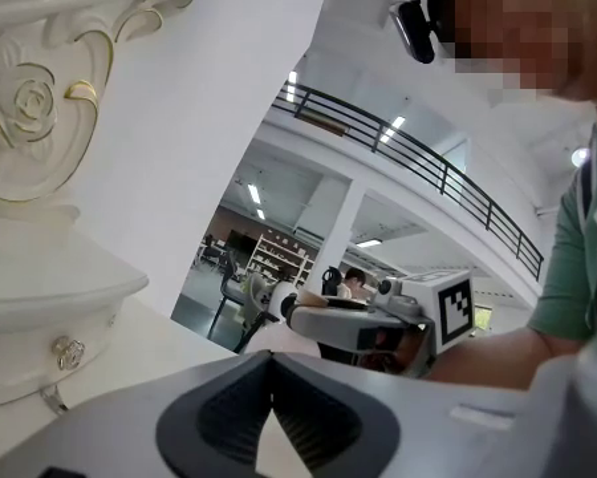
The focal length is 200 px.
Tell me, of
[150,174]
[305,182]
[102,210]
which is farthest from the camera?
[305,182]

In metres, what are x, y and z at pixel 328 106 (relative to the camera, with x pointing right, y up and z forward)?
(0.547, 2.175, 3.051)

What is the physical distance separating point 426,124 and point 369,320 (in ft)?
18.531

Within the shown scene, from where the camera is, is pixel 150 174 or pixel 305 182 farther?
pixel 305 182

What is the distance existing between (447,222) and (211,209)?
3472mm

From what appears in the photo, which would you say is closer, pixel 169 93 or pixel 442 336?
pixel 442 336

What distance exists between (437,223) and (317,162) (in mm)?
2016

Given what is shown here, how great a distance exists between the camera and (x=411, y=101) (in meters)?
3.806

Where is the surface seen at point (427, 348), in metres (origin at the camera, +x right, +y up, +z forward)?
(0.126, -0.100, 0.162)

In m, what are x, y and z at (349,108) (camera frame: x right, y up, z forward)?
(0.896, 2.155, 3.052)

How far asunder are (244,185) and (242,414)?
4836 mm

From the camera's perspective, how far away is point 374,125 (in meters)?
3.182

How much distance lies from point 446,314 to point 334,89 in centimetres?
565.5

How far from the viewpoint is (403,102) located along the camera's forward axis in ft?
12.896

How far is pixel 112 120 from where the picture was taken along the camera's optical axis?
0.156 meters

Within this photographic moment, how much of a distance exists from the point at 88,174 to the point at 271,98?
2.513ft

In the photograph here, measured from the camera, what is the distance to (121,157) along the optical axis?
0.197m

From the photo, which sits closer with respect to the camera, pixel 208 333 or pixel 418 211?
pixel 208 333

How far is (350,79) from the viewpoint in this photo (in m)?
3.963

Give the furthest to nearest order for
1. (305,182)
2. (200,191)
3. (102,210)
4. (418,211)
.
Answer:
(305,182) → (418,211) → (200,191) → (102,210)

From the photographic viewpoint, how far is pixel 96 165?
6.27 inches

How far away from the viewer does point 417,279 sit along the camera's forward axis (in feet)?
0.682

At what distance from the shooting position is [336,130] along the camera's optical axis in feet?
9.798
